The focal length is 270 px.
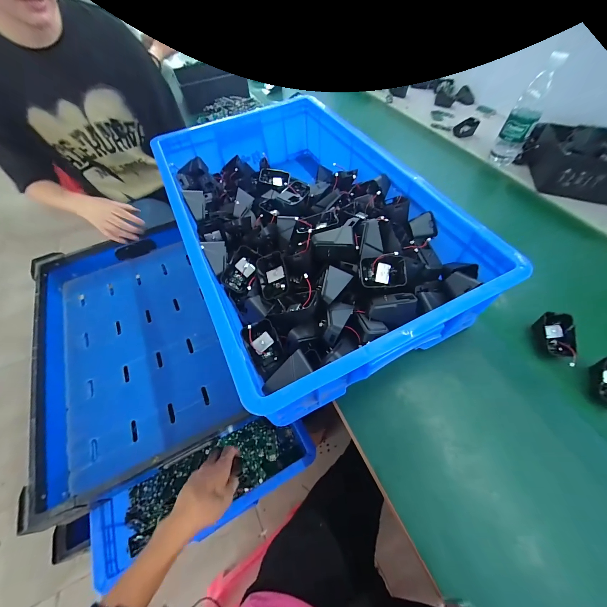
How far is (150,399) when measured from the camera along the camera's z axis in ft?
1.904

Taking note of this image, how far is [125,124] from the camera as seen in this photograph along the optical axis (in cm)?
77.0

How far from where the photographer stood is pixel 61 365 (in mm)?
615

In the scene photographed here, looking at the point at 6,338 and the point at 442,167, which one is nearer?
the point at 442,167

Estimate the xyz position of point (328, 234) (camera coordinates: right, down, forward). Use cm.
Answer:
(3.9, -10.7, 41.7)

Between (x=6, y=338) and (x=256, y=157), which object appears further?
(x=6, y=338)

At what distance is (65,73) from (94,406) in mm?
818

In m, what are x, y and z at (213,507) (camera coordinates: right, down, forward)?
(-0.131, 0.297, 0.392)

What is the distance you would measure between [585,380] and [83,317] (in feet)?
3.404

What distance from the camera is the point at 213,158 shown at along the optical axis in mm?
656

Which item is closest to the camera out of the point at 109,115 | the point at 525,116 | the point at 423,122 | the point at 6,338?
the point at 525,116

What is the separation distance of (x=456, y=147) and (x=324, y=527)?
1.104m

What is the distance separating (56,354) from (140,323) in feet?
0.614

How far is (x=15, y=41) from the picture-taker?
590mm

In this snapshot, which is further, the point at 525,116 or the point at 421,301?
the point at 525,116

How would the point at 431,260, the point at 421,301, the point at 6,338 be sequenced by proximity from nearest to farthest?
the point at 421,301 → the point at 431,260 → the point at 6,338

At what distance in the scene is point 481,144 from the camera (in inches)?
31.28

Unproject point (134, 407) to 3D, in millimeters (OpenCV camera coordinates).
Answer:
(-360, 221, 571)

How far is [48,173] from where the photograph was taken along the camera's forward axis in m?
0.771

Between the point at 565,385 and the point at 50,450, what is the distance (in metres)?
0.903

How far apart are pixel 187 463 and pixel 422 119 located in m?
1.225

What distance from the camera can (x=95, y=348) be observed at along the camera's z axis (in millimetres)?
643

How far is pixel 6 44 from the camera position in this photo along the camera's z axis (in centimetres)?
59.9
